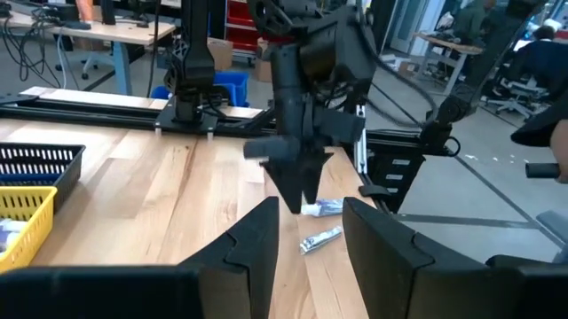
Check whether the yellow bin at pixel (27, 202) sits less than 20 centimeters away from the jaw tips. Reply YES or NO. NO
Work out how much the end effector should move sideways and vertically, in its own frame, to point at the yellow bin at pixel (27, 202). left by 31.9 centimeters, down by 10.5 centimeters
